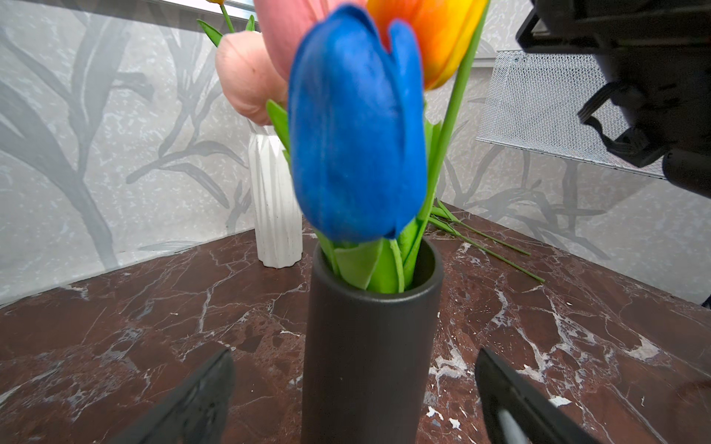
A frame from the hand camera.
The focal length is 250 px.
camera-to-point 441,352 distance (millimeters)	332
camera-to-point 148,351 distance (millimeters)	304
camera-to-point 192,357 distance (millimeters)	302
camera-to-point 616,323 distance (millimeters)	399
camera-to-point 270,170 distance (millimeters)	377
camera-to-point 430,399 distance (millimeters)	281
